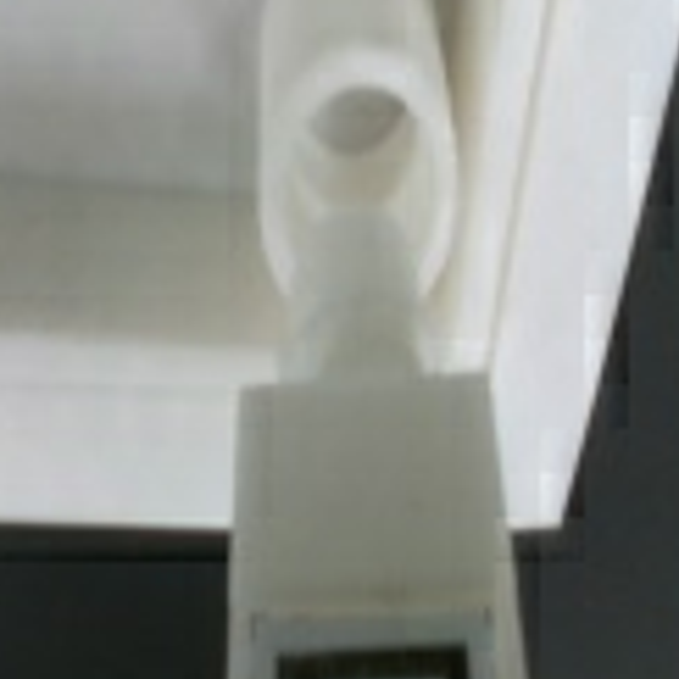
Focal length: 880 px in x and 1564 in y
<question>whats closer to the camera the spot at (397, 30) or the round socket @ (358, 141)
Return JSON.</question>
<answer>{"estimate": "spot at (397, 30)"}</answer>
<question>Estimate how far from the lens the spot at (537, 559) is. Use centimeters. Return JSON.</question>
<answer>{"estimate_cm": 22.8}</answer>
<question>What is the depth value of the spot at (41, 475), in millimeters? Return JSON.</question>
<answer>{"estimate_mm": 163}</answer>
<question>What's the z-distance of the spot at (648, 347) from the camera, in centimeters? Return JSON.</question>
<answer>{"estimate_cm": 20.2}</answer>
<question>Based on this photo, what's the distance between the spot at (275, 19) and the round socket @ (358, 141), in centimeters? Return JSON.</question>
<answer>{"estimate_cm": 2.5}</answer>
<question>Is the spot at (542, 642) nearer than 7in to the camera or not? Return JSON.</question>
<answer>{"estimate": false}</answer>
